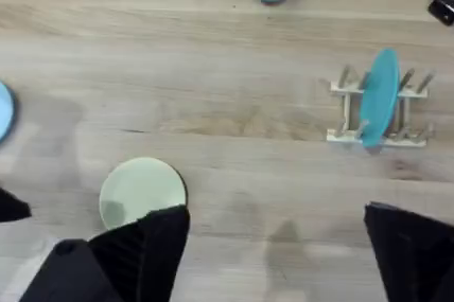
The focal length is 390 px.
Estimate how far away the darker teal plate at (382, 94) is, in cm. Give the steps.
Real size ~ 11.2 cm
Edge pixels: (370, 147), (389, 48)
Size in pixels = sqrt((389 - 370)**2 + (147 - 48)**2) = 101 px
Depth = focal length * real size / size in pixels = 390 * 11.2 / 101 = 43.2 cm
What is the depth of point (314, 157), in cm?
51.6
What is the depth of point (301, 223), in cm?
50.3
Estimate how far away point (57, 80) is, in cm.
55.2
